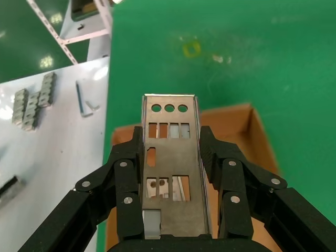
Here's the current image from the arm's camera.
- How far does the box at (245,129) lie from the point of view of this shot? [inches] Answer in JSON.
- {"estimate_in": 12.1}
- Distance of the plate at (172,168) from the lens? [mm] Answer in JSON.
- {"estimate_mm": 158}
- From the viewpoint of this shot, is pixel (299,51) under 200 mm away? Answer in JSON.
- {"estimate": false}
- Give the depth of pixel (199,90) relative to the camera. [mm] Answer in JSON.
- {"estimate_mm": 365}
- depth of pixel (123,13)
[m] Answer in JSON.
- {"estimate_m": 0.524}
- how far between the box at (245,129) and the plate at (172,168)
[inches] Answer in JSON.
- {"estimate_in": 7.1}
